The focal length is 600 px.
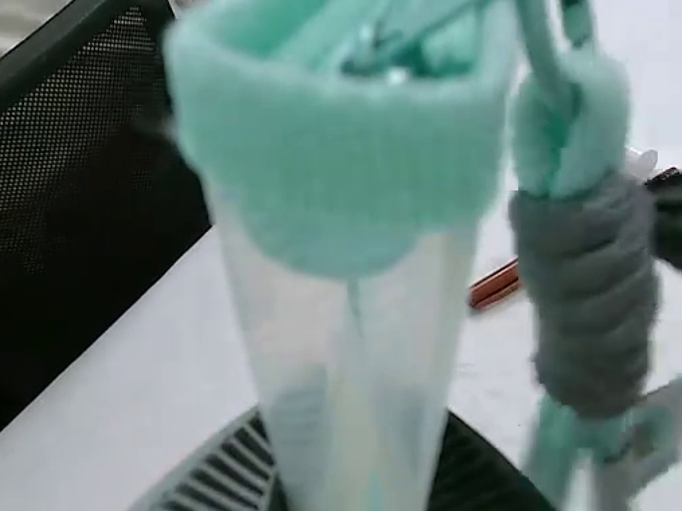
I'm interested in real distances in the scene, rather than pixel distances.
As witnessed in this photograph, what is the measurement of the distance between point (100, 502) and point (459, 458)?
364 mm

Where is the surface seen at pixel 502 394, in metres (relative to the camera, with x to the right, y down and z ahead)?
(0.082, 0.070, 0.300)

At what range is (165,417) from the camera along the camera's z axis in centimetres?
40.9

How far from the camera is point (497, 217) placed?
376 mm

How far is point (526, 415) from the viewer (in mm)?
286

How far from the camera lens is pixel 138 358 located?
46.7cm

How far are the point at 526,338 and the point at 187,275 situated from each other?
0.297m

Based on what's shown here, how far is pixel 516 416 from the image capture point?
0.290 metres

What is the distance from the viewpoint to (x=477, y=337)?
32.8 centimetres

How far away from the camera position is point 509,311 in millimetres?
328

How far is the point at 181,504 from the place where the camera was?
0.301ft

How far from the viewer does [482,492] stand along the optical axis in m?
0.087

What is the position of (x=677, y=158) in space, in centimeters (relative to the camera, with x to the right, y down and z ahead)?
(18.6, -5.4, 33.3)

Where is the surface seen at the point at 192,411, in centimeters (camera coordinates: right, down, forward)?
(-9.8, 10.3, 40.0)
